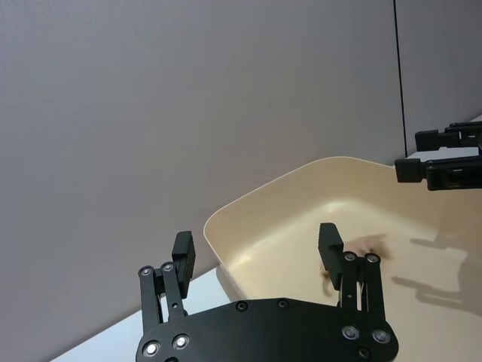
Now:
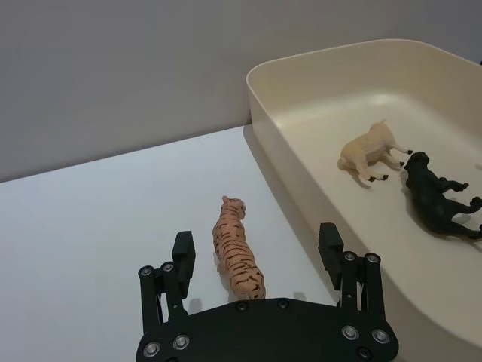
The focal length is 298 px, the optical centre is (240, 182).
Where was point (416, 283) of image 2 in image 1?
out of view
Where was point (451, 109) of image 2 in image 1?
[392, 203]
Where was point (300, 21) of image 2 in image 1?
[237, 170]
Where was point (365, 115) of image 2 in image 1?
hidden
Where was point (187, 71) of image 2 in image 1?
[150, 238]
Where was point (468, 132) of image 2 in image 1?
[414, 220]
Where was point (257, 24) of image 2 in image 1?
[201, 184]
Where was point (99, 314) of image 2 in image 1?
out of view
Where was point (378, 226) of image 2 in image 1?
hidden
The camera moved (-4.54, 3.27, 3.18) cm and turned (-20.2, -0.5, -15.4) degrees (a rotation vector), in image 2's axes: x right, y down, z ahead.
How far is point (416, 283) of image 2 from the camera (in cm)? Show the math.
Match in image 1: out of view, so can't triangulate
Estimated depth ≈ 24.1 cm
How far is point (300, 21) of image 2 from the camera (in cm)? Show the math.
Match in image 1: (237, 170)
Lens distortion: small
Without the rotation = (237, 170) rotated by (20.2, 0.5, 15.4) degrees = (258, 60)
Shift in x = 258 − 300 = -42 px
Pixels from centre = 258 − 240 = 18 px
Depth = (focal length × move right − pixels from centre × move ahead) ÷ shift = (298 × (-4.54) − 18 × 3.18) ÷ (-42) = (-1352.92 − 57.24) ÷ (-42) = -1410.16 ÷ (-42) = 33.6 cm
